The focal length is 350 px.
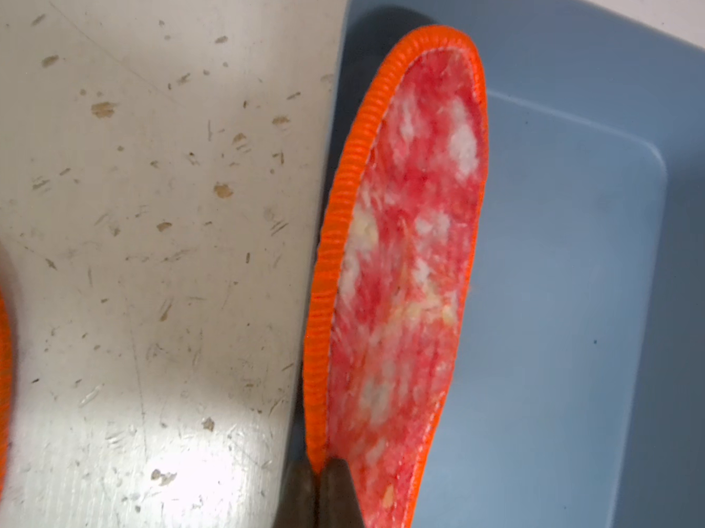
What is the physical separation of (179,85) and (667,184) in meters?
0.221

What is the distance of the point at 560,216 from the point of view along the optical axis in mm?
167

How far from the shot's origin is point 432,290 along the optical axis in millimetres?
127

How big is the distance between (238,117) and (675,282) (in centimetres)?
20.5

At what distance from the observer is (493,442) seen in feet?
0.522

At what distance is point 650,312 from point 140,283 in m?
0.227

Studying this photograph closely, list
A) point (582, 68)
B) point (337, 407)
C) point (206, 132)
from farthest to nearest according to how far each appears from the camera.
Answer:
1. point (582, 68)
2. point (206, 132)
3. point (337, 407)

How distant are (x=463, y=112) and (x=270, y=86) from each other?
0.229ft

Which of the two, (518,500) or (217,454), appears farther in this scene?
(518,500)

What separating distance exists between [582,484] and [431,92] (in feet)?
0.597

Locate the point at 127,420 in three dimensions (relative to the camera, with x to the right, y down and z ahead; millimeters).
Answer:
(-80, 52, 115)

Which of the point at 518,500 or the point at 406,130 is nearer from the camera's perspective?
the point at 406,130

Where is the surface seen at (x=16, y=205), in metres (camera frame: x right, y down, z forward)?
(-0.109, -0.018, 0.104)

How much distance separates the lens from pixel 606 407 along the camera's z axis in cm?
17.8

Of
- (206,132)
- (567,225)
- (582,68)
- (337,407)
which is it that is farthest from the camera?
(567,225)

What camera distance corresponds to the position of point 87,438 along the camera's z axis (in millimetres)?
111

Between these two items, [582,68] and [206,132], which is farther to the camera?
[582,68]

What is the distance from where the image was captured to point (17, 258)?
4.11 inches

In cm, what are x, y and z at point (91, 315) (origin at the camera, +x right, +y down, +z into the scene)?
(-8.9, 1.7, 11.1)

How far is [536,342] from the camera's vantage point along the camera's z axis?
165mm

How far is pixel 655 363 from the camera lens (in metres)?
0.178

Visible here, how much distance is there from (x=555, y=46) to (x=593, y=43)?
0.012 metres

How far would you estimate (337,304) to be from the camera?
10.4cm
